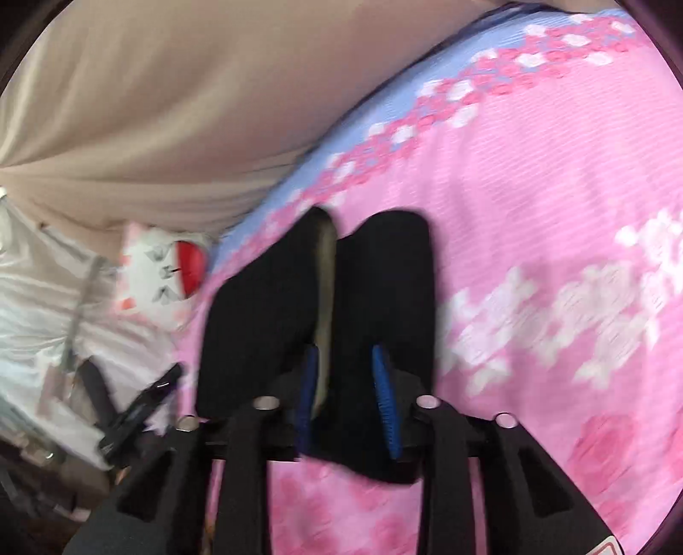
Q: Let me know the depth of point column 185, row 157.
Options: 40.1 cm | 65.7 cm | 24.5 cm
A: 40.1 cm
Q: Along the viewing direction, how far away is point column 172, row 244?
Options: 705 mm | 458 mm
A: 705 mm
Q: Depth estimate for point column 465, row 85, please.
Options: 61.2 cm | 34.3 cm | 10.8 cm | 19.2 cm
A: 19.2 cm
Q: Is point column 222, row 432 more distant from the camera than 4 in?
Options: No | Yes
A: No
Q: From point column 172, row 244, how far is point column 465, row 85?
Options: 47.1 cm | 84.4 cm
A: 84.4 cm
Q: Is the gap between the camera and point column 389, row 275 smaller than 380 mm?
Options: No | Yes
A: Yes
